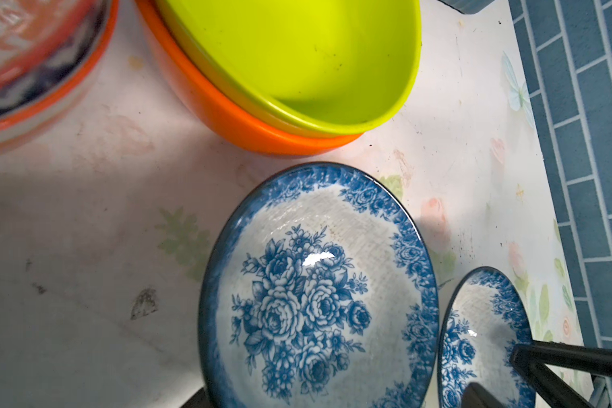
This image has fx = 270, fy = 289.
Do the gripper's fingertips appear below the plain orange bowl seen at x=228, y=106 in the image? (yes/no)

yes

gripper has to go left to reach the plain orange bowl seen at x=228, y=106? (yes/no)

yes

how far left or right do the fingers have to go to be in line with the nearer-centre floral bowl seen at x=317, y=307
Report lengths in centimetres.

1.1 centimetres left

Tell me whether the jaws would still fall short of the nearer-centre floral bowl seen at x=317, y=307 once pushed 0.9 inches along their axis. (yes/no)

yes

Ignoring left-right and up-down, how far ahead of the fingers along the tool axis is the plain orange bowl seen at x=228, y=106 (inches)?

1.5 inches

